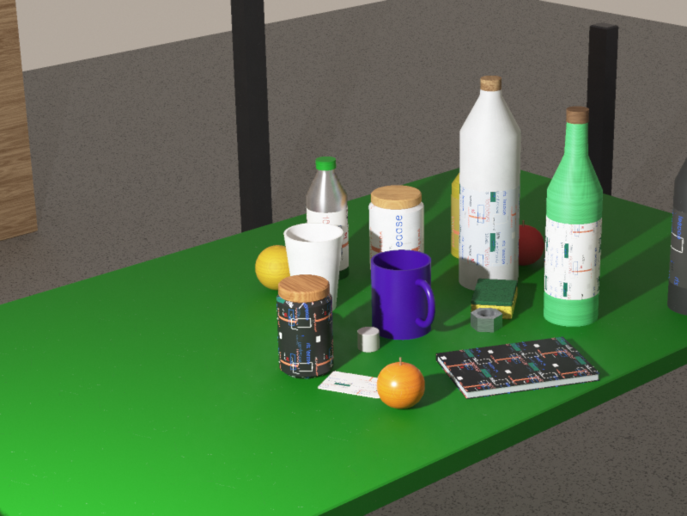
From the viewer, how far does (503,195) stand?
220.5 cm

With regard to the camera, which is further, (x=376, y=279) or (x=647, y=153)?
(x=647, y=153)

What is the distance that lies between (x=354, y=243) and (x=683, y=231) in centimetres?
56.5

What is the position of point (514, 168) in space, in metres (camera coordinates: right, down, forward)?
(0.247, -0.128, 2.204)

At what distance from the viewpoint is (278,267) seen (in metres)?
2.239

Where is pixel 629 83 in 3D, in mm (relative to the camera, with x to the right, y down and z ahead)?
(1174, -713, 6278)

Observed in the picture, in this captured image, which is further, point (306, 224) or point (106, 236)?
point (106, 236)

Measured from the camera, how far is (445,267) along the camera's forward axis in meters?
2.354

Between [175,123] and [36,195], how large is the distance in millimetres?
931

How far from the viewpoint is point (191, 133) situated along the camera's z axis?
5.720m

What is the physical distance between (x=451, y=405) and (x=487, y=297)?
0.300m

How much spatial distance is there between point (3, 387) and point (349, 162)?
3.418 meters

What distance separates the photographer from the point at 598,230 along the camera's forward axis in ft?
6.878

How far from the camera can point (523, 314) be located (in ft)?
7.129

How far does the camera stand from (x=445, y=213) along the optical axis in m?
2.588

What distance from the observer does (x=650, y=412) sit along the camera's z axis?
11.432ft

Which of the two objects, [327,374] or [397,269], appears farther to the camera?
[397,269]
